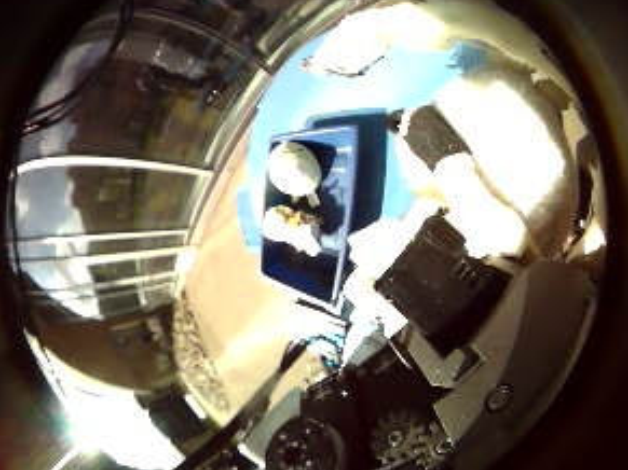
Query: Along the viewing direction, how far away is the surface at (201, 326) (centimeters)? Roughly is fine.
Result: I'd say 296 centimeters.
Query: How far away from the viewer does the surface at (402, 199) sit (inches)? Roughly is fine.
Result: Approximately 13 inches.
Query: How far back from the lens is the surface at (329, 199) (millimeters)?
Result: 425 millimeters from the camera.
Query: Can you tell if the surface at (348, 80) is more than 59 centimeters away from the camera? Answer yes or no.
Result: no
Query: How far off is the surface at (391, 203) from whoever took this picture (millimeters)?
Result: I'd say 355 millimeters.
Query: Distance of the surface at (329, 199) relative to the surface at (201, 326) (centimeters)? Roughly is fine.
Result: Close to 424 centimeters.
